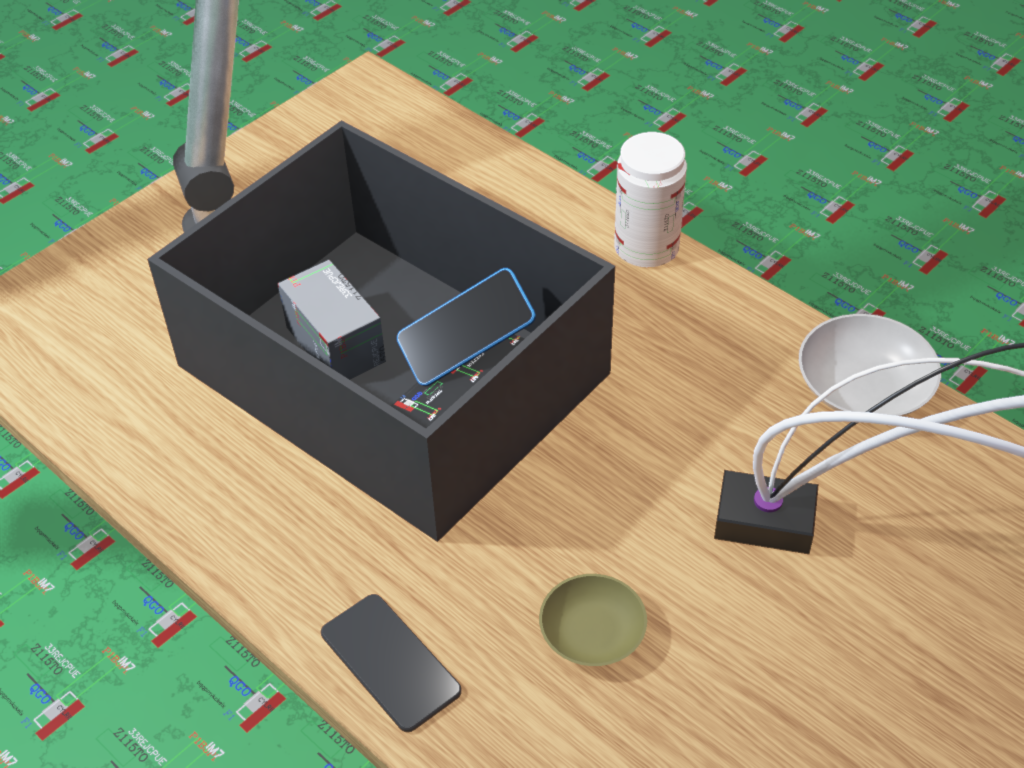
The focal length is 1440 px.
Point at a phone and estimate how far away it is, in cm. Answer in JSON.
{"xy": [391, 662], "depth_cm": 139.4}
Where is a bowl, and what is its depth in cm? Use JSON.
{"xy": [593, 619], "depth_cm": 142.6}
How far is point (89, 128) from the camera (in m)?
3.09
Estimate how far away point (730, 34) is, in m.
3.27
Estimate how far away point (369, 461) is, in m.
1.49
